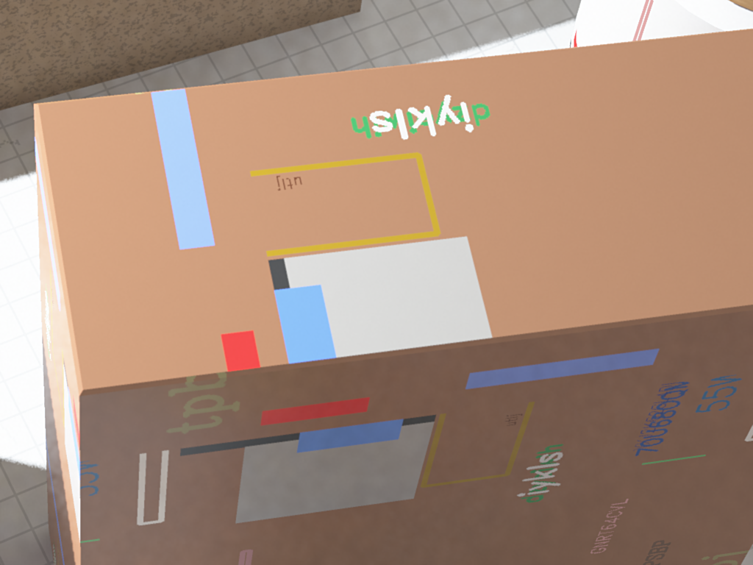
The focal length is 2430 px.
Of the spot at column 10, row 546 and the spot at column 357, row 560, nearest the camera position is the spot at column 357, row 560.
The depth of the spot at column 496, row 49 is 0.744 m.
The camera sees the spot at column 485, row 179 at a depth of 0.478 m.
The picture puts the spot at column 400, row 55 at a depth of 0.739 m.
